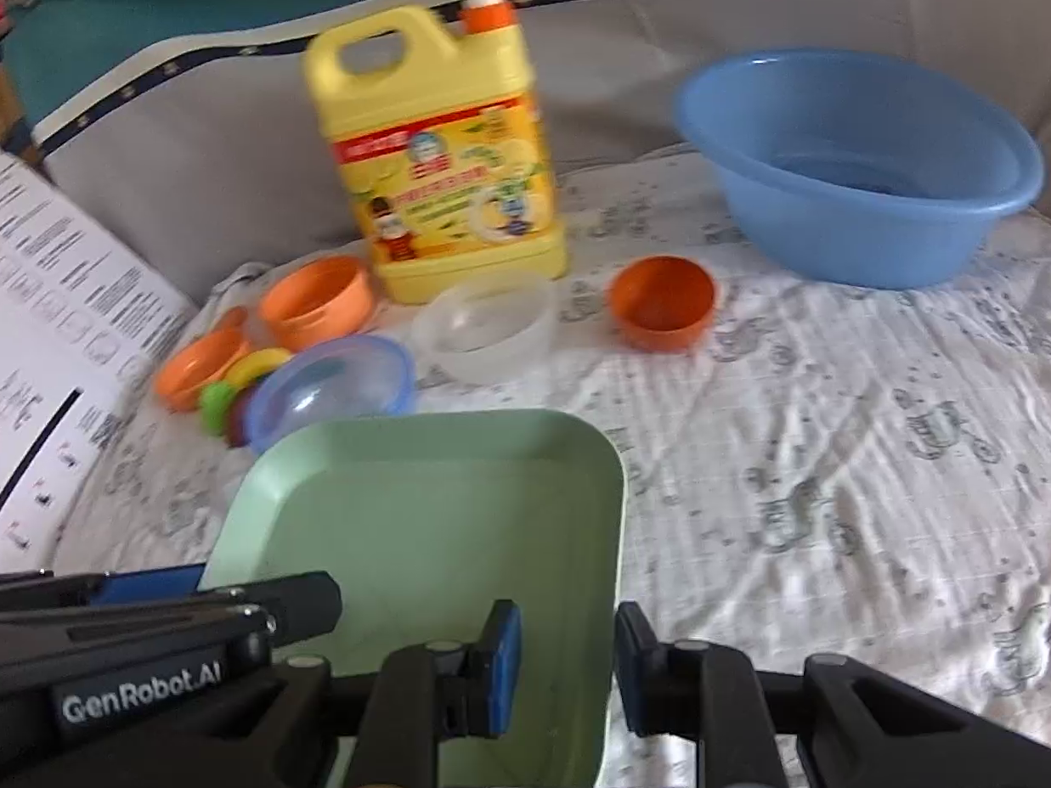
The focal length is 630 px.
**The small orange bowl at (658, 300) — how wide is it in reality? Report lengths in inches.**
Approx. 2.6 in.

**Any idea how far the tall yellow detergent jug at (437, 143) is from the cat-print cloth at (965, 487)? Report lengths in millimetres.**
Approx. 378 mm.

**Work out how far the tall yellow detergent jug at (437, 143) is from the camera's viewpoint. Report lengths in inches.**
Approx. 14.8 in.

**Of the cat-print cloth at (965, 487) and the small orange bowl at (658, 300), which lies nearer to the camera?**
The cat-print cloth.

